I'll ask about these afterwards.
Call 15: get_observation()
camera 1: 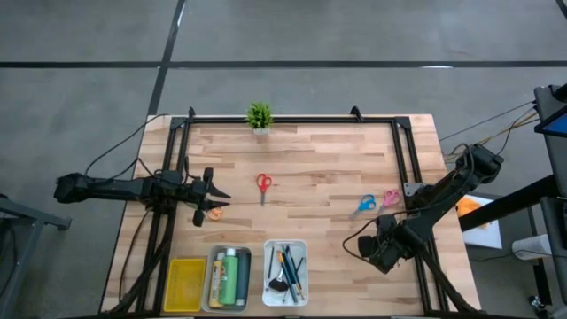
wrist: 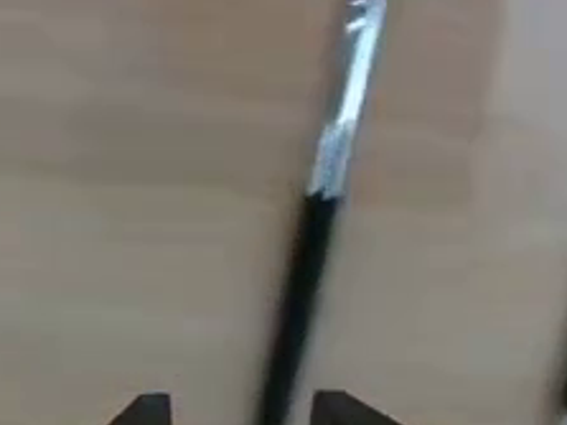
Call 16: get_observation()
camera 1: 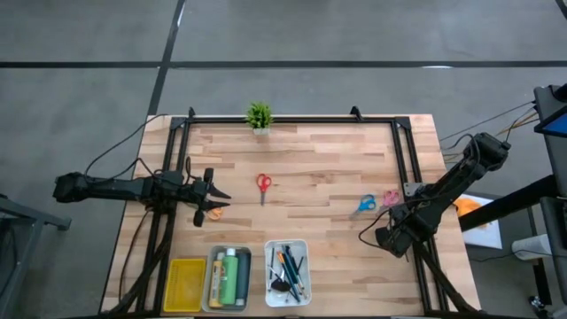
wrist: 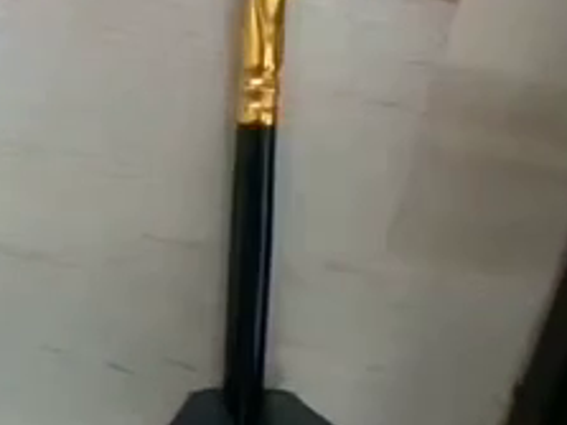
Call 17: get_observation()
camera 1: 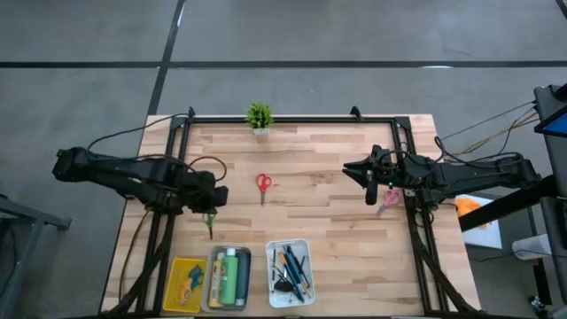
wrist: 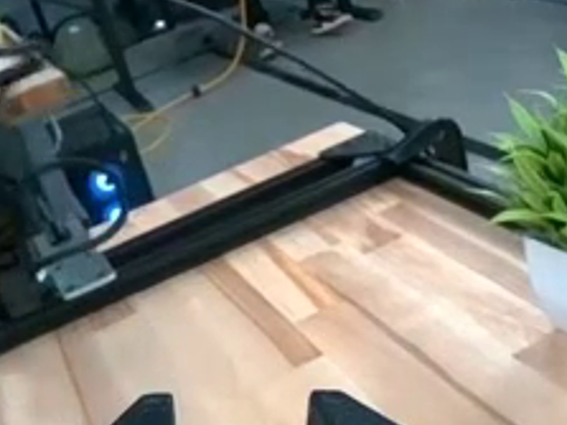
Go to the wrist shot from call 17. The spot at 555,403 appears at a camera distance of 49.2 cm.
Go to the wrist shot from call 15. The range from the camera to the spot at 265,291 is 14.9 cm.
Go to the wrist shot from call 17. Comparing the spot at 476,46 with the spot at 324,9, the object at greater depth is the spot at 324,9.
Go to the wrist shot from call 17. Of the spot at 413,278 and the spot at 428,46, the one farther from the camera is the spot at 428,46.
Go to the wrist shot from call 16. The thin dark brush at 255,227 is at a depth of 10.0 cm.
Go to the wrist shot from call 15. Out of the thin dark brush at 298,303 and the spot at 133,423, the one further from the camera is the thin dark brush at 298,303.
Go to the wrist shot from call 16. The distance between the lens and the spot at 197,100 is 9.7 cm.
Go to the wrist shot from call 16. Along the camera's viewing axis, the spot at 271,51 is 9.5 cm out.
